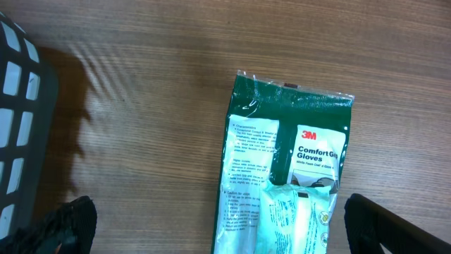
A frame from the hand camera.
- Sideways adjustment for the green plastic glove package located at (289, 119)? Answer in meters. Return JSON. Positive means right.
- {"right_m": 0.06}
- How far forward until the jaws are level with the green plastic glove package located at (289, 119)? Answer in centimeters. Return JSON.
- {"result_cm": 14}
